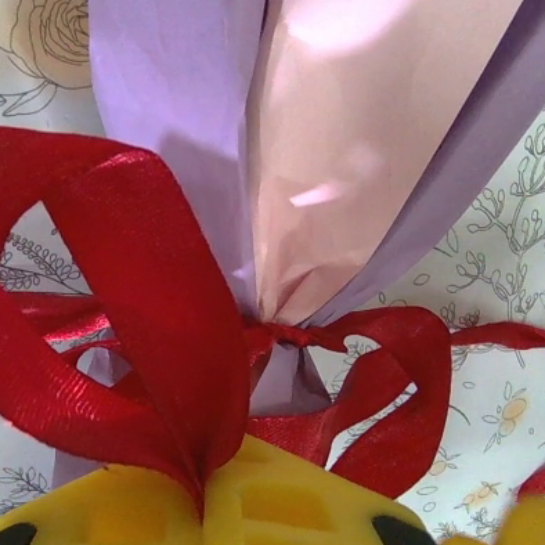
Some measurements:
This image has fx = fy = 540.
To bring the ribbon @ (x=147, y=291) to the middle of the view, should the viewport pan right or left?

Left.

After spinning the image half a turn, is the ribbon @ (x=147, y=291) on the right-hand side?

Yes.

